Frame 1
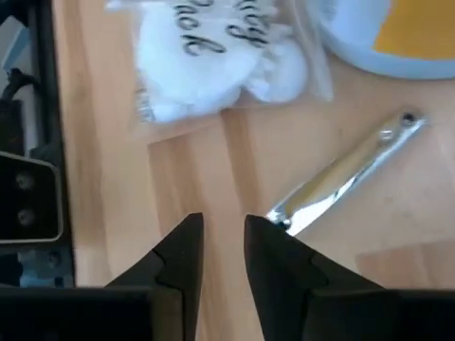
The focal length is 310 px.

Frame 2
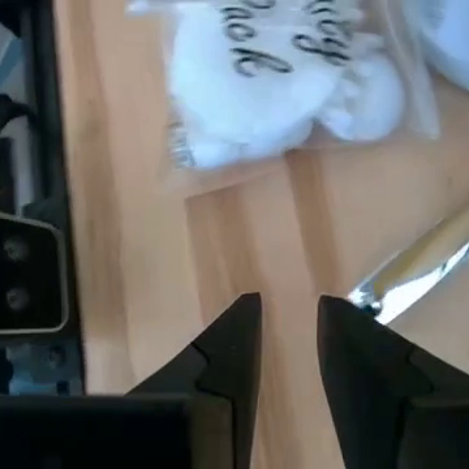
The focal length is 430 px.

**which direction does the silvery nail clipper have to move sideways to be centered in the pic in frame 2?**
Left.

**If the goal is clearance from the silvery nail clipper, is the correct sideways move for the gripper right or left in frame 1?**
Left.

